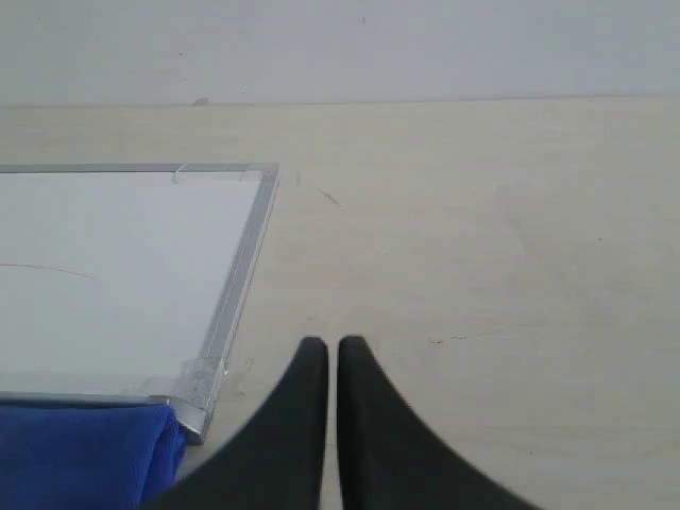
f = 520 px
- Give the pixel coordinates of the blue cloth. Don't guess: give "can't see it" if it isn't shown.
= [80, 458]
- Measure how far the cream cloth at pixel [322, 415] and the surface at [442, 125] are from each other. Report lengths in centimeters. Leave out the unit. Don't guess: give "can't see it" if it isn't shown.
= can't see it
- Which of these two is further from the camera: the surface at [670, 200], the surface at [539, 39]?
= surface at [539, 39]
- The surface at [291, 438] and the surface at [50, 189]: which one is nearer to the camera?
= surface at [291, 438]
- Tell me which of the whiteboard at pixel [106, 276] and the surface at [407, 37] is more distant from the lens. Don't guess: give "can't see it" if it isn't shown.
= surface at [407, 37]
